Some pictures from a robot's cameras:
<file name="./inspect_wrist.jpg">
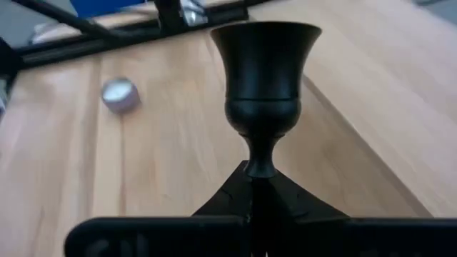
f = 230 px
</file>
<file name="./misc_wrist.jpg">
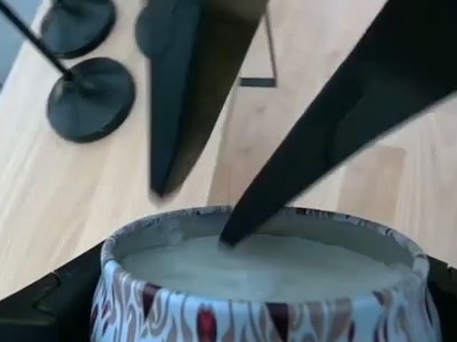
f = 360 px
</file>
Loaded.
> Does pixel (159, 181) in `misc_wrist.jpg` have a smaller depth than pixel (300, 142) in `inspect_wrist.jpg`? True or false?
true
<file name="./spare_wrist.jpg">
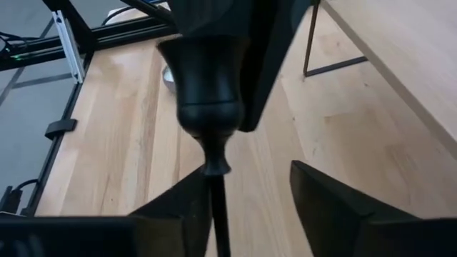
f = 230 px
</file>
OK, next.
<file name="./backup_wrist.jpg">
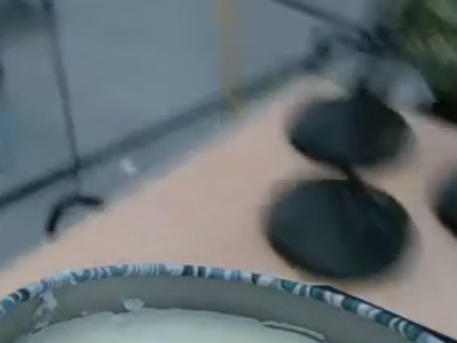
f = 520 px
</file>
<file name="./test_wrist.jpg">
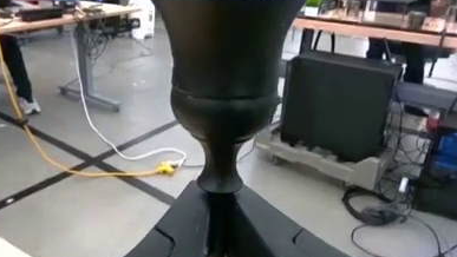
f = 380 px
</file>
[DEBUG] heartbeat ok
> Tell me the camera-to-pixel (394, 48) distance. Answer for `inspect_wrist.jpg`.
around 253 mm
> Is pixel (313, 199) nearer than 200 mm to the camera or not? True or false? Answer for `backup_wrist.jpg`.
false
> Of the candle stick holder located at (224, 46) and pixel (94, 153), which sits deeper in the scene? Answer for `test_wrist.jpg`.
pixel (94, 153)
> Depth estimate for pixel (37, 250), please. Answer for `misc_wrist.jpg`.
around 218 mm
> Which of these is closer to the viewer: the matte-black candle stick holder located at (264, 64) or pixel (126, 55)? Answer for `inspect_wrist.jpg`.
the matte-black candle stick holder located at (264, 64)
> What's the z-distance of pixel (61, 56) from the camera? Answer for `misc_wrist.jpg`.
around 275 mm
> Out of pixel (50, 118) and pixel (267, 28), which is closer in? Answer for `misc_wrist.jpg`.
pixel (50, 118)
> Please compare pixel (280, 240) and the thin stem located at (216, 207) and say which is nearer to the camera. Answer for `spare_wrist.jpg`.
the thin stem located at (216, 207)
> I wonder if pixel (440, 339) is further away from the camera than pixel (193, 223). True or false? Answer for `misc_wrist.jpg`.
false
